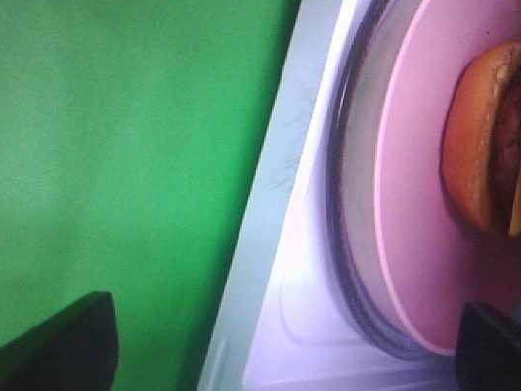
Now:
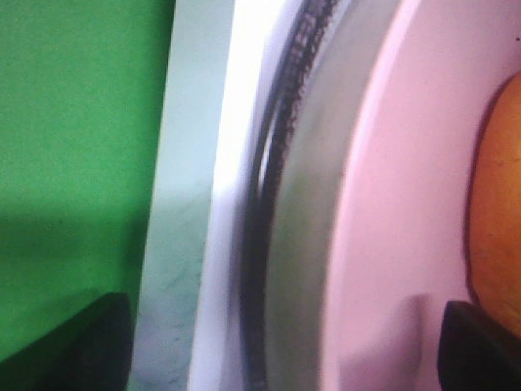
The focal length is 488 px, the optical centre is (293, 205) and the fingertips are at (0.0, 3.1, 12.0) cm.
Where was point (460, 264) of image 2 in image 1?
[437, 154]
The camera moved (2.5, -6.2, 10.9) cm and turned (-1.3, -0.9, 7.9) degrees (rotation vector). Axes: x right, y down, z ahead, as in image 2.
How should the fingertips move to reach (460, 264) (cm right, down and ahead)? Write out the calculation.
Same point in image 1: (437, 154)
Lens distortion: small
With the camera's turn undone = (437, 154) rotated by (1.3, 0.9, -7.9) degrees = (437, 123)
Parallax in y = 123 - 264 = -141 px
Pixels from centre = 123 - 205 = -82 px
Depth = (focal length * move down - pixels from centre * move ahead) / parallax = (488 * (-6.2) - (-82) * 10.9) / (-141) = (-3025.6 - (-893.8)) / (-141) = -2131.8 / (-141) = 15.1 cm
Right of the camera = (x - centre x) * depth / focal length = (460 - 293) * 15.1 / 488 = 5.2 cm
Down from the camera = (y - centre y) * depth / focal length = (264 - 205) * 15.1 / 488 = 1.8 cm
From the fingertips = (right, down, depth) - fingertips = (5.2, 1.8, 15.1) - (0.0, 3.1, 12.0) = (5.2, -1.3, 3.1) cm
If I closed now, would that point be between the fingertips? no
